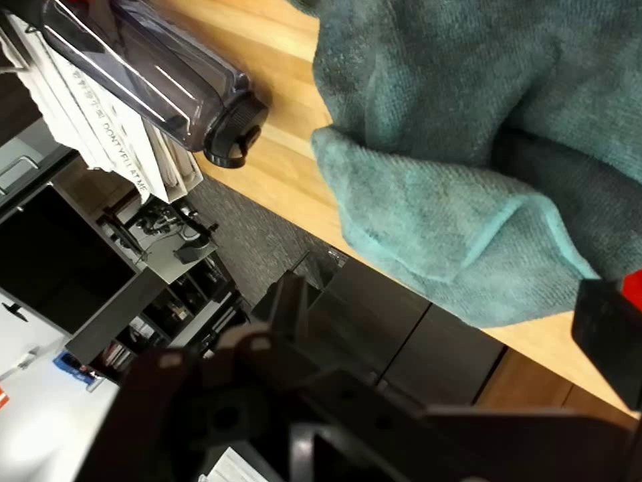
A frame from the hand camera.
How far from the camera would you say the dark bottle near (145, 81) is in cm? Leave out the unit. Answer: 45.9
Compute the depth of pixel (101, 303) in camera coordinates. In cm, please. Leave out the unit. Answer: 481.3
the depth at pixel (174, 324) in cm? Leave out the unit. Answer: 565.5
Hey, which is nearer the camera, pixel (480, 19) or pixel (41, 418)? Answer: pixel (480, 19)
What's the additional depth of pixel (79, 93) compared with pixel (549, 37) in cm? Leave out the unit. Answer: 49.5
